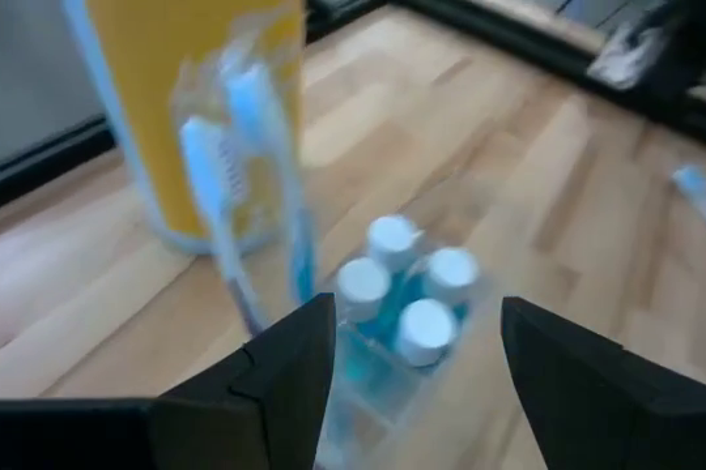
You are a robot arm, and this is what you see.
The side of the image the white lid located at x=394, y=233 must move toward to reach the plastic-wrapped toothbrush located at x=689, y=180 is the right.
In distance from the camera, the plastic-wrapped toothbrush located at x=689, y=180 compared with the white cap located at x=425, y=338 is farther.
The white lid located at x=394, y=233 is offset from the white cap located at x=425, y=338, in the camera's directions, by 1.2 centimetres left, 4.3 centimetres up and 3.1 centimetres forward.
For the white cap located at x=425, y=338 versus the plastic-wrapped toothbrush located at x=689, y=180 in the camera frame, the vertical direction is down.
